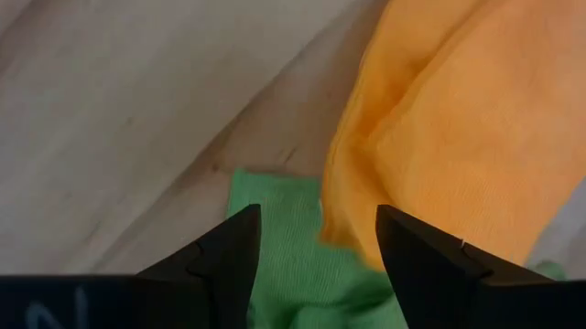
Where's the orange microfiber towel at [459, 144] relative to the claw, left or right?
To reach the orange microfiber towel at [459, 144], the hand has to go right.
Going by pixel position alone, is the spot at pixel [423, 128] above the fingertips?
Yes.
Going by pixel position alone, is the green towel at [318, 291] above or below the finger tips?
In the image, the green towel at [318, 291] is below the finger tips.
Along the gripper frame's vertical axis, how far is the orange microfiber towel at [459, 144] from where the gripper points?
In the end effector frame, the vertical misalignment between the approach axis and the orange microfiber towel at [459, 144] is 1.5 centimeters up.
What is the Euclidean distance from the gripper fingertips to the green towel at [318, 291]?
The straight-line distance between the gripper tips and the green towel at [318, 291] is 6.2 centimeters.
